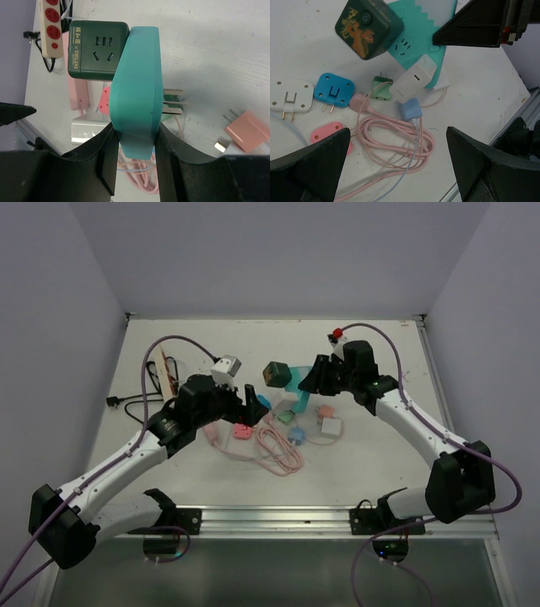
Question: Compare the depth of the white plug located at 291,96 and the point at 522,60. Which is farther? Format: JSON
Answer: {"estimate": "point at 522,60"}

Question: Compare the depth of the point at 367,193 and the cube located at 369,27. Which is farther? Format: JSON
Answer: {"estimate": "point at 367,193"}

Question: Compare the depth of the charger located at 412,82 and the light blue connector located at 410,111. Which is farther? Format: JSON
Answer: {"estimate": "light blue connector"}

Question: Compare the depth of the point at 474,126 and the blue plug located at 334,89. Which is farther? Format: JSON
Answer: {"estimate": "point at 474,126"}

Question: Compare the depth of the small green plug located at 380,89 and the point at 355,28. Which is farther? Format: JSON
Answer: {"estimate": "small green plug located at 380,89"}

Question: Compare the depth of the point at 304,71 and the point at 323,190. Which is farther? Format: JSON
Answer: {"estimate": "point at 304,71"}

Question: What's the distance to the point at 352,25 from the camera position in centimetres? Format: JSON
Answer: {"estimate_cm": 18.2}

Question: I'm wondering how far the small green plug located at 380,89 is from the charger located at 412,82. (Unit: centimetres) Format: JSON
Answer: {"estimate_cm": 15.1}

